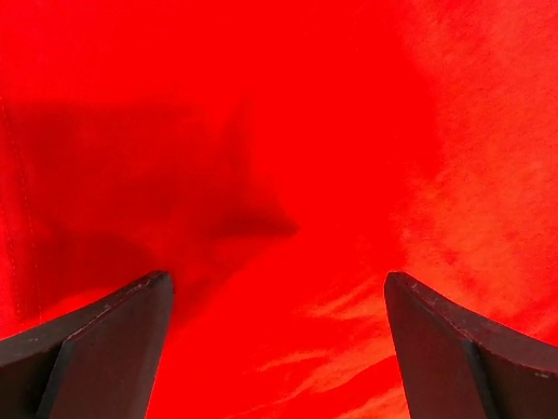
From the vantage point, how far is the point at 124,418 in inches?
4.28

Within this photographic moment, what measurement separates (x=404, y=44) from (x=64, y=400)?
14.5cm

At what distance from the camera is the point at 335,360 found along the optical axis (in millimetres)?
213

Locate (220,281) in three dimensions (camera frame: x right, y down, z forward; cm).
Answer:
(-2.3, 2.8, 16.4)

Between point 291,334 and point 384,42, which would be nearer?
point 384,42

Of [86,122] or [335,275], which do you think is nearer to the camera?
[86,122]

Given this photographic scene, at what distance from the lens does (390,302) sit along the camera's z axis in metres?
0.147

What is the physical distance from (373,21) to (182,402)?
6.78 inches

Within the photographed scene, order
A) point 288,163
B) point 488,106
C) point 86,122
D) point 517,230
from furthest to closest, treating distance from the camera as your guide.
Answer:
point 517,230
point 488,106
point 288,163
point 86,122

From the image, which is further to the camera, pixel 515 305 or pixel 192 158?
pixel 515 305

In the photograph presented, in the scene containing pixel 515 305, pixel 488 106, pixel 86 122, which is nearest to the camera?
pixel 86 122

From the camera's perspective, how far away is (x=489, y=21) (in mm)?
156

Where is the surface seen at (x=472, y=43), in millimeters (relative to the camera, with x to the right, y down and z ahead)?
(73, -62, 158)

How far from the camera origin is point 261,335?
7.35 inches

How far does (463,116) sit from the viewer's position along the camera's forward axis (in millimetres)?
173

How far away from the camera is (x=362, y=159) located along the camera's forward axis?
162mm

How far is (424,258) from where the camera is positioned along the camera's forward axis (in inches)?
7.99

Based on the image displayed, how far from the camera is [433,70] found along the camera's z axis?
6.23 inches

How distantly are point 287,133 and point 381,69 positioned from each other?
4.1 centimetres

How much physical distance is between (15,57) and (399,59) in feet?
0.390

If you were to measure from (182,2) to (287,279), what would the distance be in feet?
0.350

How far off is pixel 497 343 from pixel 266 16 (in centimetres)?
10.9

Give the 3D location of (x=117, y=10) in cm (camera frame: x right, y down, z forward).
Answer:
(-4.3, -5.3, 11.7)
